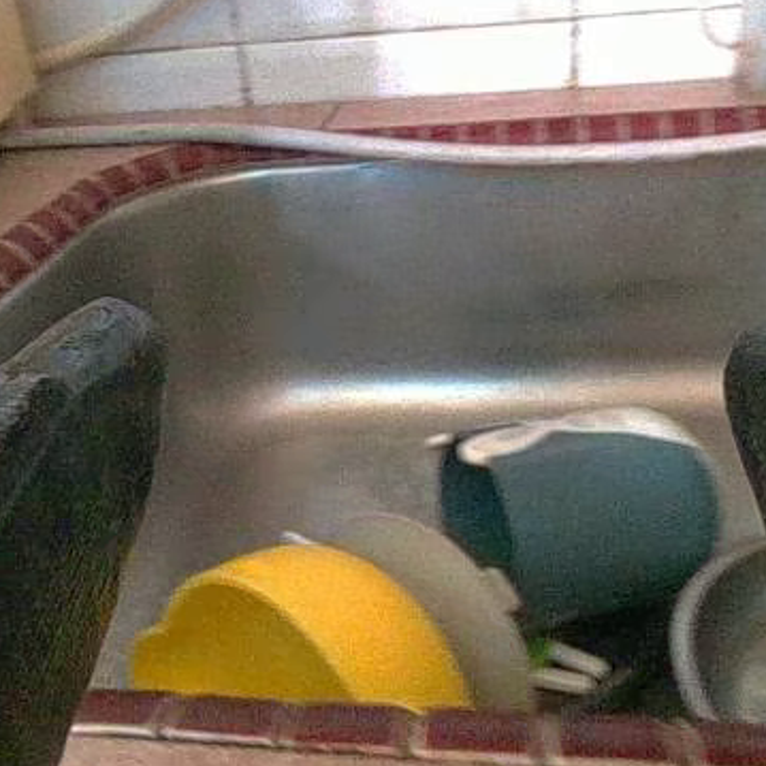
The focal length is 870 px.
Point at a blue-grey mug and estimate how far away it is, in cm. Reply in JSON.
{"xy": [587, 508], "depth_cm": 29.5}
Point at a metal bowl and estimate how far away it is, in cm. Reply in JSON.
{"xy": [737, 621], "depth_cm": 30.7}
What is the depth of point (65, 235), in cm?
36.4
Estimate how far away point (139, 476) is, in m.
0.089
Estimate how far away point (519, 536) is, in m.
0.294
